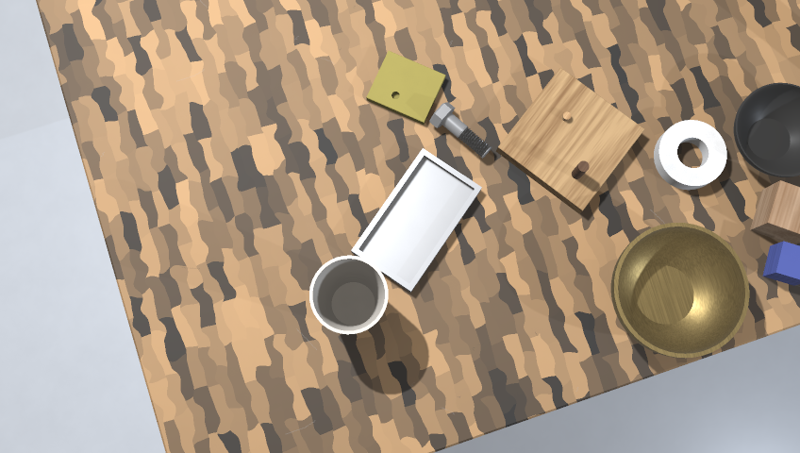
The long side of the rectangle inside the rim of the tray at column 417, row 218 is 11.7 cm.
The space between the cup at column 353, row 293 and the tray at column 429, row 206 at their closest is 1.6 cm.
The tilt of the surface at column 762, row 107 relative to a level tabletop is 45°.
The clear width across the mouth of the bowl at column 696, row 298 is 12.0 cm.
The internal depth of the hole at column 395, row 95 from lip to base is 0.6 cm.
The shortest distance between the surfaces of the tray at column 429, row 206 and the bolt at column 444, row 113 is 2.6 cm.
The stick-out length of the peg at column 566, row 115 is 0.7 cm.
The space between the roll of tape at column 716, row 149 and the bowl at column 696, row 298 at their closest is 5.3 cm.
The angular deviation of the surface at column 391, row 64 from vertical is 90°.
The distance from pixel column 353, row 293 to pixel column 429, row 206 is 11.7 cm.
